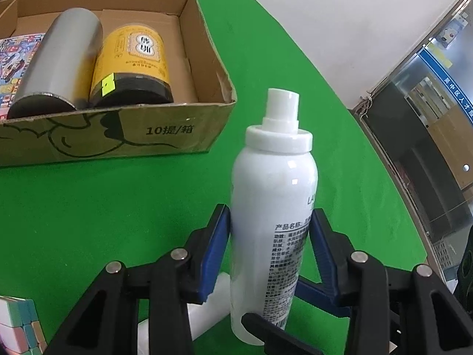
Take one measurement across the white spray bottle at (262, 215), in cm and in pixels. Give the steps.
True span: about 4.0 cm
Edge pixels: (231, 211), (308, 223)
Span in pixels = sqrt((308 - 231)^2 + (223 - 211)^2) = 78 px
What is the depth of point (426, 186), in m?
1.861
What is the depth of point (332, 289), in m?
0.068
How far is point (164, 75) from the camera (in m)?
0.193
